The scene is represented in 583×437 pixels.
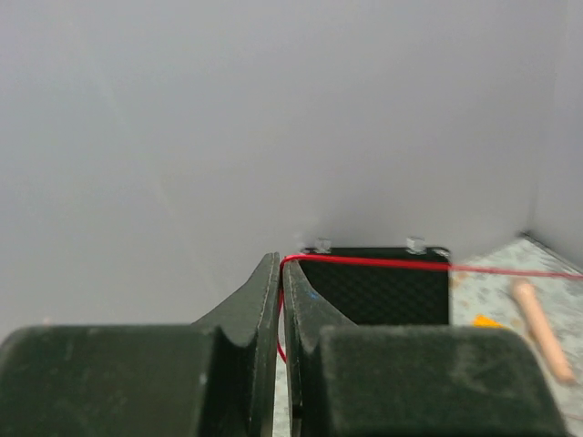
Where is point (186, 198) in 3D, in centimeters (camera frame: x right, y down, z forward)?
(-17.3, -4.2, 63.2)

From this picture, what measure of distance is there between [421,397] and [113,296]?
29.53 inches

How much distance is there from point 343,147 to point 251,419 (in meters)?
0.648

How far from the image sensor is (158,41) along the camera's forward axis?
496 mm

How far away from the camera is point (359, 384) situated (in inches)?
1.21

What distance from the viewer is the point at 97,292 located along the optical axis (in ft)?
2.203

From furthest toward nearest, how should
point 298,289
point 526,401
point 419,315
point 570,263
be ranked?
point 570,263, point 419,315, point 298,289, point 526,401

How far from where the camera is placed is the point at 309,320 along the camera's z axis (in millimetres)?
82

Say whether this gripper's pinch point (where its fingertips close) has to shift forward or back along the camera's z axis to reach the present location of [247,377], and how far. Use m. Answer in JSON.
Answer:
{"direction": "back", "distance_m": 0.098}

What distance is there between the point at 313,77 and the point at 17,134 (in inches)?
17.68

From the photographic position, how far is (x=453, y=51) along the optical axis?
64.4 centimetres

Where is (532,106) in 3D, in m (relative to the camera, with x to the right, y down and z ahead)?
(0.534, -0.247, 0.760)

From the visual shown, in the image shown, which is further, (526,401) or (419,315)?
(419,315)

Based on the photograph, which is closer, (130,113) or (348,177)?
(130,113)

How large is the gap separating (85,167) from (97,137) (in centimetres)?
5.3

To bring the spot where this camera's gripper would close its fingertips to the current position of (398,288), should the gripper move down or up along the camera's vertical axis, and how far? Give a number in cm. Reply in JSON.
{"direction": "down", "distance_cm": 11.8}

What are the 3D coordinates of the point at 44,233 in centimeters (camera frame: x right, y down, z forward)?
(-39.5, 1.9, 58.2)

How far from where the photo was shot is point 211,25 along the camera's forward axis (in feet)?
1.666

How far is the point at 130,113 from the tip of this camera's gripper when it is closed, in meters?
0.480

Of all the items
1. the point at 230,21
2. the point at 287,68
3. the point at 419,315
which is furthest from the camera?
the point at 419,315

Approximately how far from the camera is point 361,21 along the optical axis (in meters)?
0.570

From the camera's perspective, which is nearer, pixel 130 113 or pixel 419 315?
pixel 130 113

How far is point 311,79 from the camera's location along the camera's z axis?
594mm

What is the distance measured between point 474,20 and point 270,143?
0.423m

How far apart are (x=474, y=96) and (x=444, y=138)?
9.6 cm

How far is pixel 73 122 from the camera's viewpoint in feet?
1.672

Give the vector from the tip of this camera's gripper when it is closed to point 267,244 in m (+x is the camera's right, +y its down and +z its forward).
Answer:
(-0.033, 0.028, 0.586)
